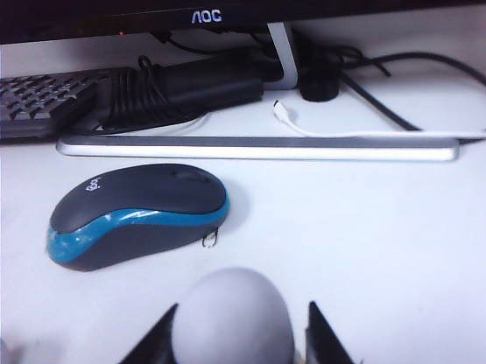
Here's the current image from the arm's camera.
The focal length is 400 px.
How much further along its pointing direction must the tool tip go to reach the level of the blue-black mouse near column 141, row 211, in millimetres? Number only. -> 93
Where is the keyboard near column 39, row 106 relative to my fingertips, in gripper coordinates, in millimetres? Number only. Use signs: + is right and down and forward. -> -214, 69, 257
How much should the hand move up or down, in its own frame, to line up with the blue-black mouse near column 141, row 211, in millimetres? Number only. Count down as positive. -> 49
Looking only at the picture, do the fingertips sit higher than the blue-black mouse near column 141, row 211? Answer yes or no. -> no
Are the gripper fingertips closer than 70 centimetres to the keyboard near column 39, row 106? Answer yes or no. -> yes
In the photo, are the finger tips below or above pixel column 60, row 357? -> above
